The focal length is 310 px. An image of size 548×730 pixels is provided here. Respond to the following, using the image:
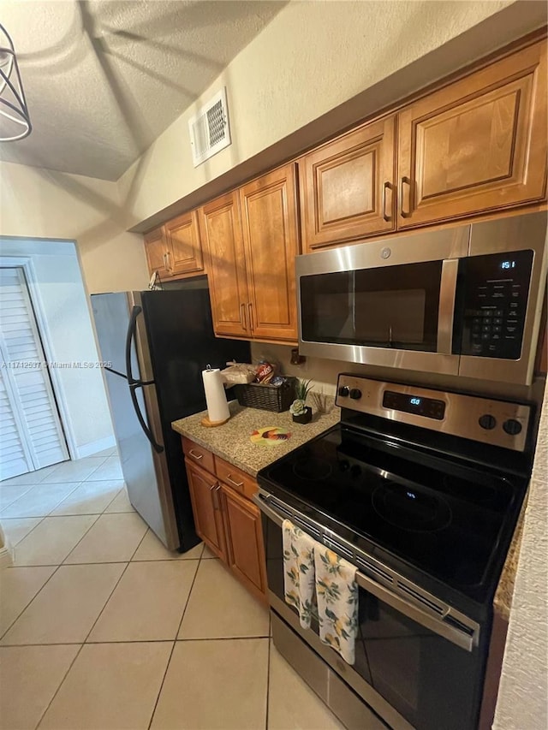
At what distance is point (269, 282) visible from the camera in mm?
1482

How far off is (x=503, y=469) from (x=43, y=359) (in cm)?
392

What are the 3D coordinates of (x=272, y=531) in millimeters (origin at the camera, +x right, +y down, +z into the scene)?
(-5, 647, 1212)

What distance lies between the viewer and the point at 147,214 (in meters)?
2.04

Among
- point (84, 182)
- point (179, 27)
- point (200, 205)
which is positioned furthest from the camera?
point (84, 182)

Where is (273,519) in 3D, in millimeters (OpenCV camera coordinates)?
(-2, 574, 1153)

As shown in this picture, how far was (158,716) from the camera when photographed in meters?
1.26

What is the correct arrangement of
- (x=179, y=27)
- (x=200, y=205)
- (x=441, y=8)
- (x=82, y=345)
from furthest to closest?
(x=82, y=345) → (x=200, y=205) → (x=179, y=27) → (x=441, y=8)

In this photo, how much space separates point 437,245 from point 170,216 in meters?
1.73

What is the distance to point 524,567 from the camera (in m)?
0.47

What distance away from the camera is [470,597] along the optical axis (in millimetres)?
699

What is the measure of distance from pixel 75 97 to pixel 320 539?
6.72 feet

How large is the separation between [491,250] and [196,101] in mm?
1481

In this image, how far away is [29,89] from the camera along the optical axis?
132cm

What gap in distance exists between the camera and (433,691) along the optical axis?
2.70 ft

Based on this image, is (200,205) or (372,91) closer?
(372,91)

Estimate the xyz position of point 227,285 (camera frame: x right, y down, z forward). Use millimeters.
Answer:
(-259, -442, 1727)

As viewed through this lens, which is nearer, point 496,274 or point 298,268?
point 496,274

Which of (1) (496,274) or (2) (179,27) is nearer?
(1) (496,274)

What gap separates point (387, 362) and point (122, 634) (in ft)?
6.14

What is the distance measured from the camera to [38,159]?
6.37 ft

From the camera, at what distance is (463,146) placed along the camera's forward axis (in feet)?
2.76

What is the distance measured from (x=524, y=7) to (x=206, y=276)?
5.69 feet
